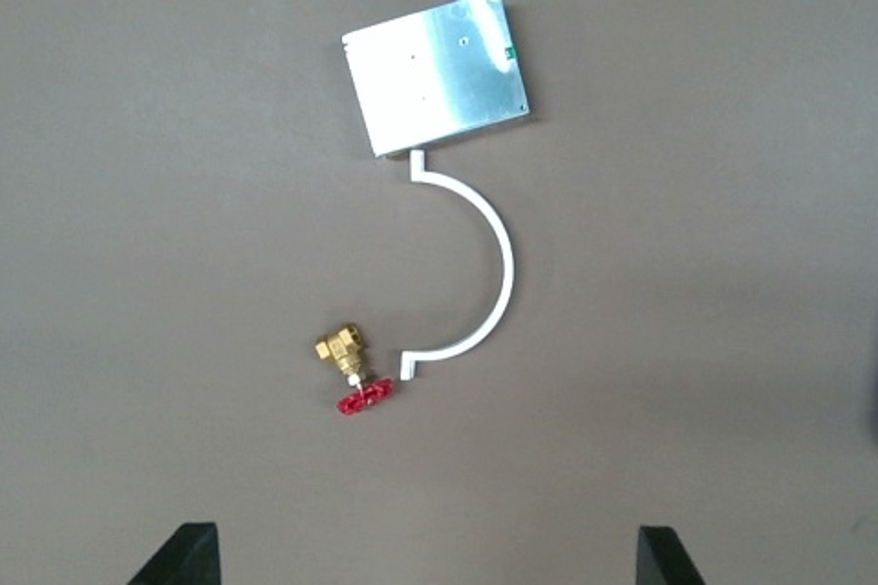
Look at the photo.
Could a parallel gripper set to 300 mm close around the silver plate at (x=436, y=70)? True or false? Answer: True.
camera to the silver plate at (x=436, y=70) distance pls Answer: 564 mm or so.
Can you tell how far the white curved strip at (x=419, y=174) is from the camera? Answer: Close to 597 mm.
